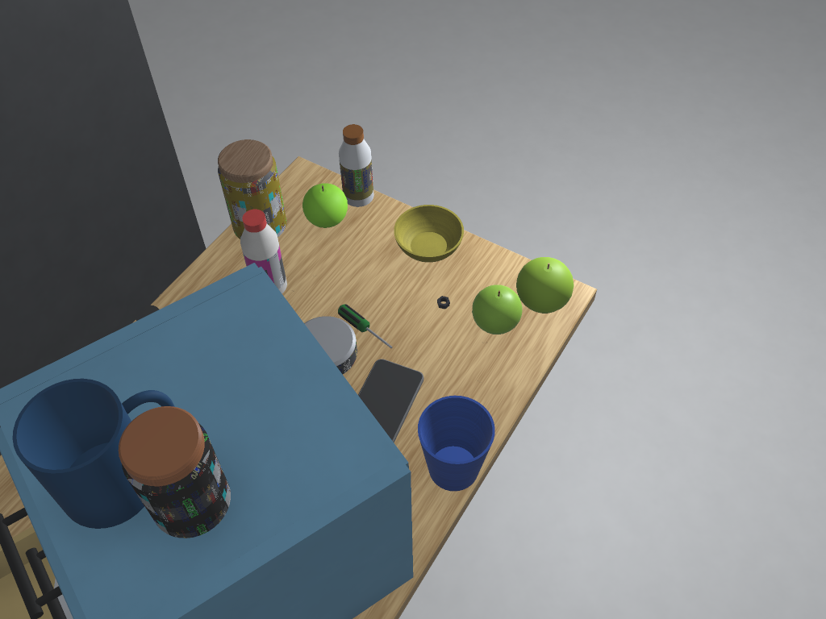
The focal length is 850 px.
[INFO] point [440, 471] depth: 39 inches
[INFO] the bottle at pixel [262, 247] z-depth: 45 inches
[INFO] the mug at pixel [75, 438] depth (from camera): 29 inches
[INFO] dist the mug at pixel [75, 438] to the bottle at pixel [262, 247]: 18 inches
